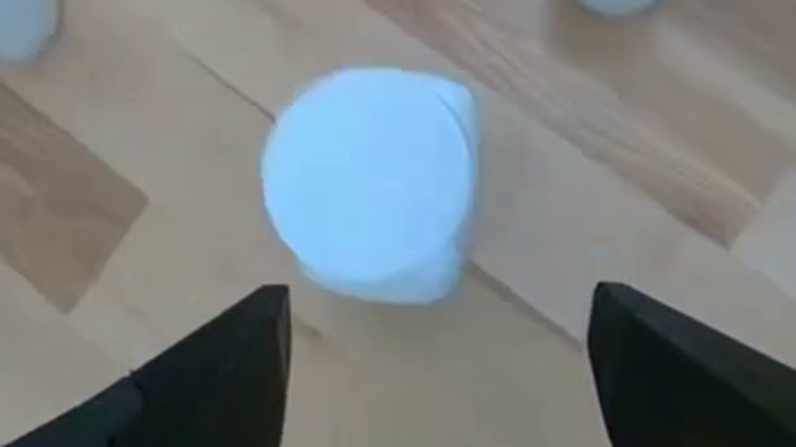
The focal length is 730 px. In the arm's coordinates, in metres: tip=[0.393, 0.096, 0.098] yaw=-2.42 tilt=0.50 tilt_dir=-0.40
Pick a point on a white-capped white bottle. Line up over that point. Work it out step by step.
White-capped white bottle: at (370, 186)
Spot straight below the gripper: (496, 287)
Offset right in the picture: about -0.016 m
Offset up in the picture: about 0.021 m
Picture right, in the arm's axes = (cos(yaw), sin(yaw)) = (cos(-2.42), sin(-2.42)) = (-0.751, -0.661)
Picture up, in the arm's axes = (-sin(yaw), cos(yaw)) = (0.661, -0.751)
Move = offset right * picture right + offset up * picture up = -0.016 * (-0.751, -0.661) + 0.021 * (0.661, -0.751) = (0.026, -0.005) m
Goal = tip + move = (0.393, 0.096) + (0.026, -0.005) = (0.419, 0.091) m
Distance to move = sqrt(0.026^2 + (-0.005)^2) = 0.026 m
Lined up to begin with (within 0.02 m)? 0.026 >= 0.02, so no
